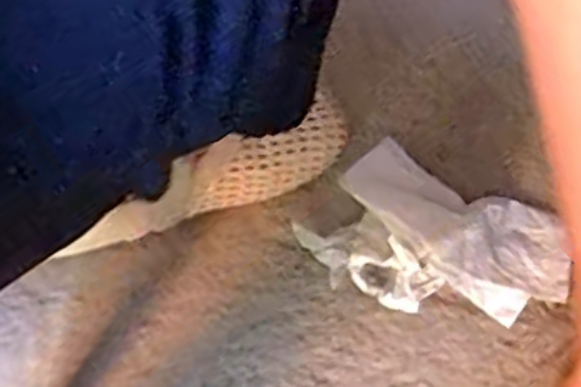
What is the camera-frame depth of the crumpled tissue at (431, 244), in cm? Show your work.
Edges: (338, 183), (569, 292)
True size across the view: about 17.5 cm
Apparent size = sqrt((569 - 338)^2 + (292 - 183)^2) = 255 px
Focal length: about 880 px
Distance from the camera = focal length * true size / apparent size = 880 * 17.5 / 255 = 60.4 cm
